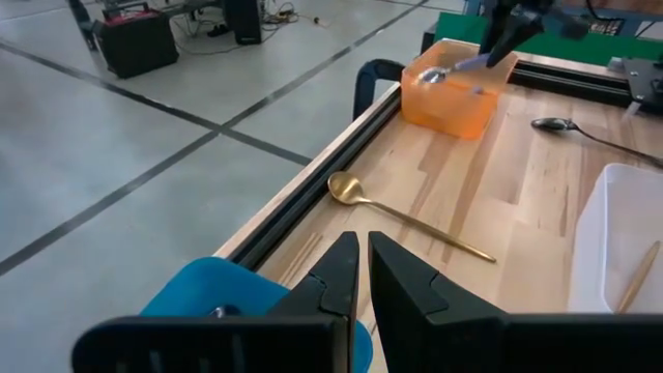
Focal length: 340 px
[INFO] distant one of point (189, 125), point (122, 165): point (189, 125)
[INFO] point (71, 32) z-depth: 3.38 metres
[INFO] viewer distance to point (183, 255): 1.37 metres
